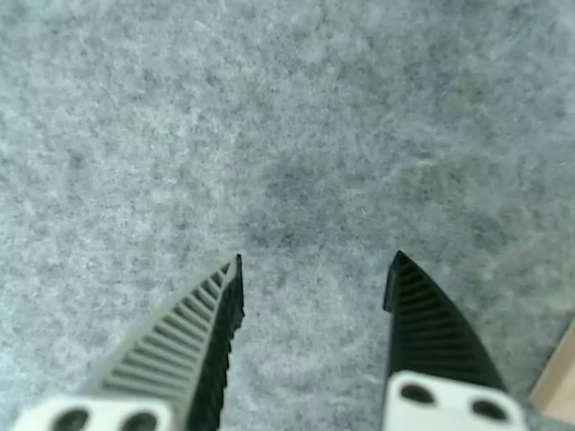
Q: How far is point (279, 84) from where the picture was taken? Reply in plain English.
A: Point (279, 84) appears at a camera distance of 12.2 centimetres.
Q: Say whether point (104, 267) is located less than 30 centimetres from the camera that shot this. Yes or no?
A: Yes.
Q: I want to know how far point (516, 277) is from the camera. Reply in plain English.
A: Measured from the camera, point (516, 277) is 14.4 centimetres away.
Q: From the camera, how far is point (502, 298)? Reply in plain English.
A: The distance from the camera to point (502, 298) is 14.6 centimetres.
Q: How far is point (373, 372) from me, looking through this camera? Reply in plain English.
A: Point (373, 372) has a depth from the camera of 15.1 centimetres.
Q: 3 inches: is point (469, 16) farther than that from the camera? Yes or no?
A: Yes.
